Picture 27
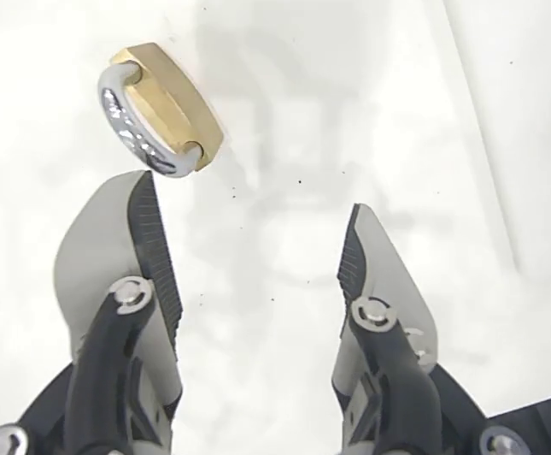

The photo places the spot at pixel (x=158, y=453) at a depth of 0.065 m.
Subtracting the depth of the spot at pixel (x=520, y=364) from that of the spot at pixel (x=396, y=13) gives -0.077 m.
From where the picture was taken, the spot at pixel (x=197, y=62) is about 0.154 m away.
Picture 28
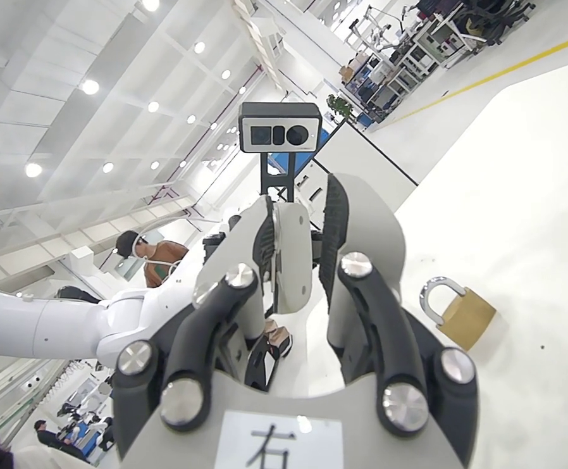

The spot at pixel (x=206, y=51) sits 4.680 m from the camera.
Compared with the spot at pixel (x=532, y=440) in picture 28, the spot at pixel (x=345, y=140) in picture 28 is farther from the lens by 1.973 m.
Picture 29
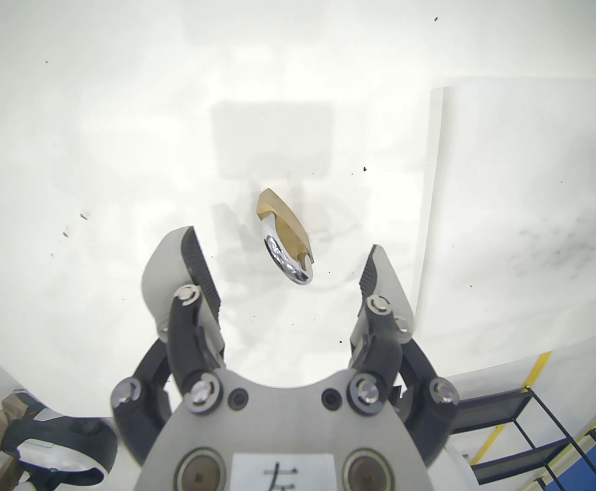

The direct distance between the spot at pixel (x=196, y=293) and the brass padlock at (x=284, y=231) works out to 0.054 m.
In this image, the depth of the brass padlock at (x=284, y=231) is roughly 0.120 m.
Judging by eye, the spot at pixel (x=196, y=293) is 0.090 m from the camera.
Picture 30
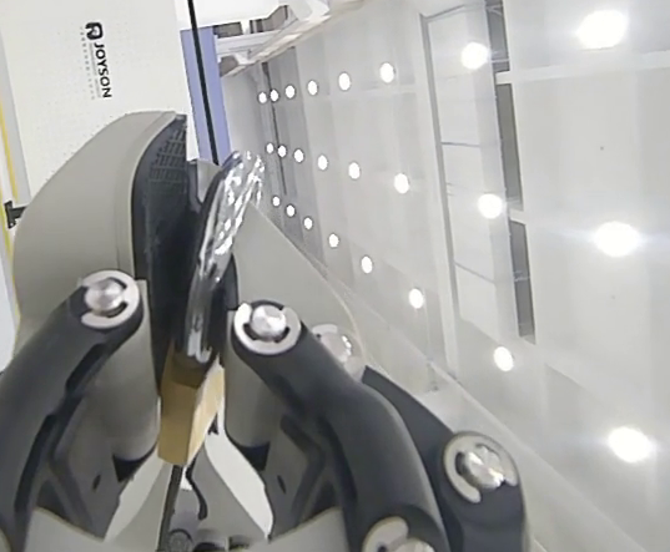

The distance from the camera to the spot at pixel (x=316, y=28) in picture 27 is 0.148 m.
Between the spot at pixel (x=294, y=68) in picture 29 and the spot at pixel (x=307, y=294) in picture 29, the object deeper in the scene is the spot at pixel (x=307, y=294) in picture 29.
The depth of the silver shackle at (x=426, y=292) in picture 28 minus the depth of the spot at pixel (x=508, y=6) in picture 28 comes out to -2.946 m.
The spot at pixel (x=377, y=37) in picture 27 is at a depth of 0.149 m.
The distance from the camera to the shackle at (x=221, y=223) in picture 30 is 0.114 m.
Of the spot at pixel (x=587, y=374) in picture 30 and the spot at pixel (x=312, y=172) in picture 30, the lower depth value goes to the spot at pixel (x=587, y=374) in picture 30.
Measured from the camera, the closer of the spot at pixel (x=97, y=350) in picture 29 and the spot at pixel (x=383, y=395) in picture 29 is the spot at pixel (x=383, y=395) in picture 29.
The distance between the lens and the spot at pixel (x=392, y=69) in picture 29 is 0.113 m.
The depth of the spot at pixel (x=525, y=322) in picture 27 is 0.207 m.
